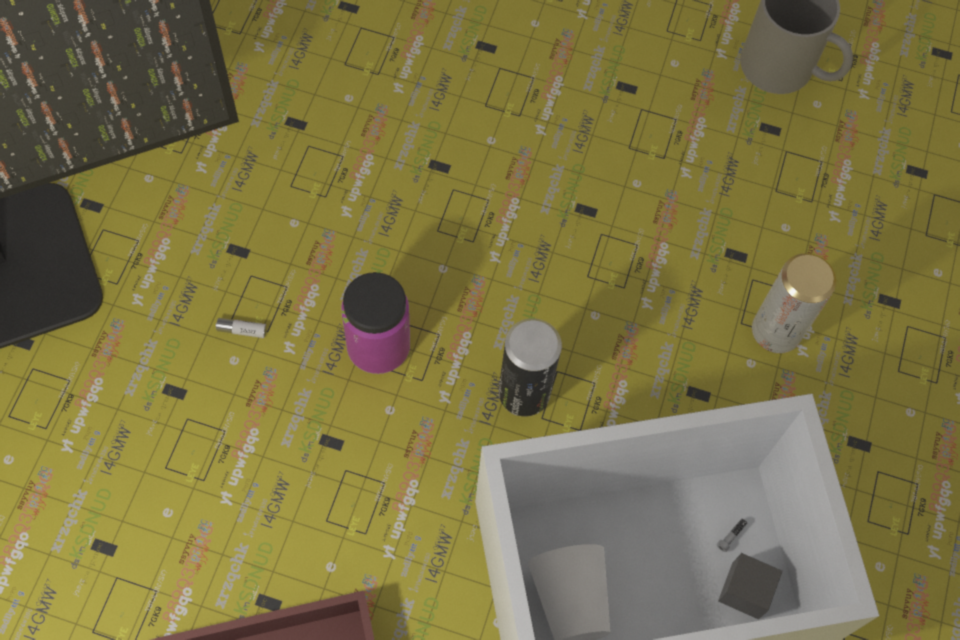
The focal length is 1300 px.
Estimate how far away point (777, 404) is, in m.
1.155
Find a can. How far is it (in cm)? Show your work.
Position in the image: (529, 366)
Edges: (502, 361), (555, 373)
Apparent size = √((555 − 502)² + (373 − 361)²) = 54 px
Actual size ≈ 5.1 cm
Depth = focal length × actual size / apparent size = 1300 × 5.1 / 54 = 122.8 cm
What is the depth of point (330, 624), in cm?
122.7
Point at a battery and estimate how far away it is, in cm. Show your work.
Position in the image: (241, 327)
Edges: (216, 324), (265, 331)
Apparent size = √((265 − 216)² + (331 − 324)²) = 49 px
Actual size ≈ 5.2 cm
Depth = focal length × actual size / apparent size = 1300 × 5.2 / 49 = 138.0 cm
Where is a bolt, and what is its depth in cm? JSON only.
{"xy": [731, 536], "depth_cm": 126.5}
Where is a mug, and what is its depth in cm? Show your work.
Position in the image: (788, 52)
Edges: (744, 47), (849, 47)
Apparent size = 849 − 744 = 105 px
Actual size ≈ 11.7 cm
Depth = focal length × actual size / apparent size = 1300 × 11.7 / 105 = 144.9 cm
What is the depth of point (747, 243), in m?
1.413
